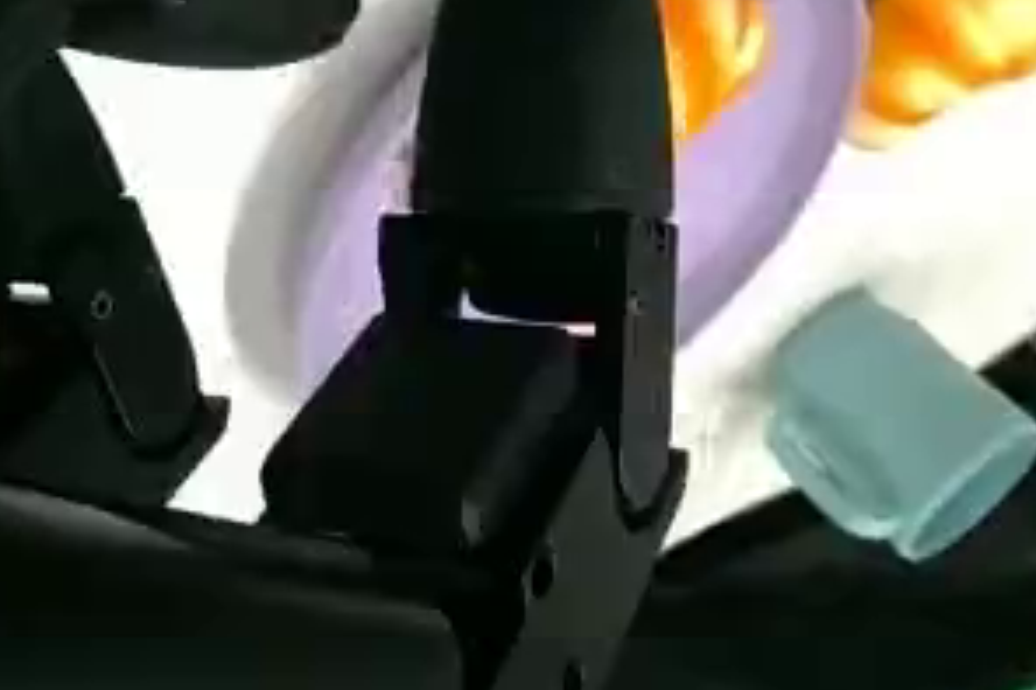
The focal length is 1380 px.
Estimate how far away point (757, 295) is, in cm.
53.4
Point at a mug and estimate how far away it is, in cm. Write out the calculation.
Position in the image: (890, 432)
Edge pixels: (779, 347), (987, 513)
Apparent size = sqrt((987 - 779)^2 + (513 - 347)^2) = 266 px
Real size: about 11.3 cm
Depth = focal length * real size / apparent size = 1380 * 11.3 / 266 = 58.6 cm
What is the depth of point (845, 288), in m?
0.580
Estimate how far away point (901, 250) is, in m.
0.589
